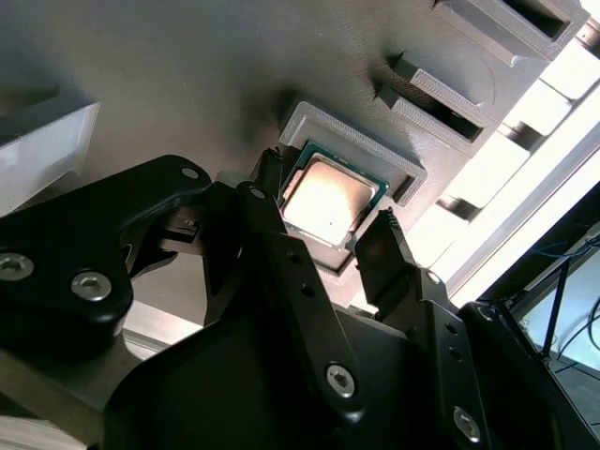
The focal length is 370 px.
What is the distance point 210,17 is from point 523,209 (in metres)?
0.158

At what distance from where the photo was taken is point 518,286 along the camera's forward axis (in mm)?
1089

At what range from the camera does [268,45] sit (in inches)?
5.21

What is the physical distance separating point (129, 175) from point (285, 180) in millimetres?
66

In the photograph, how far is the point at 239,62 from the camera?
0.444ft

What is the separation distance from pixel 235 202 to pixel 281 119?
0.052 metres

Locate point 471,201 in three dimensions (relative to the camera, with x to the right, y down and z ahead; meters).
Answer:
(0.080, -0.010, 0.171)

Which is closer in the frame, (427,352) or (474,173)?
(427,352)

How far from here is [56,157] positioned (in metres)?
0.135

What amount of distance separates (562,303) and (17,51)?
4.583ft

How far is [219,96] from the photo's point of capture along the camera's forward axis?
0.141 metres

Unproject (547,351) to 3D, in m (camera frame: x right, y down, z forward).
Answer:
(0.647, 0.335, 0.958)

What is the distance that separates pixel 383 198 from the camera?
0.161 meters

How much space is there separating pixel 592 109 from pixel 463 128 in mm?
70

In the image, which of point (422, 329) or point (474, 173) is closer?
point (422, 329)

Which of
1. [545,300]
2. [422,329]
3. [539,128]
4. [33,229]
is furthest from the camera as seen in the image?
[545,300]

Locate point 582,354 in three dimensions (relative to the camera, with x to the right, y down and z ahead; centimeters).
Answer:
(97.3, 45.3, 125.9)

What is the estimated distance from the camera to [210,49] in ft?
0.437

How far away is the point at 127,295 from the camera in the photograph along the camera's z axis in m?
0.066

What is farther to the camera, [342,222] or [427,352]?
[342,222]

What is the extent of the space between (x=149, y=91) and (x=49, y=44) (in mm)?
37

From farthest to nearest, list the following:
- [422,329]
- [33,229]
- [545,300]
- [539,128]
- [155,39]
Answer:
[545,300], [539,128], [155,39], [422,329], [33,229]

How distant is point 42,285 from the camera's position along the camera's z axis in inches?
2.40
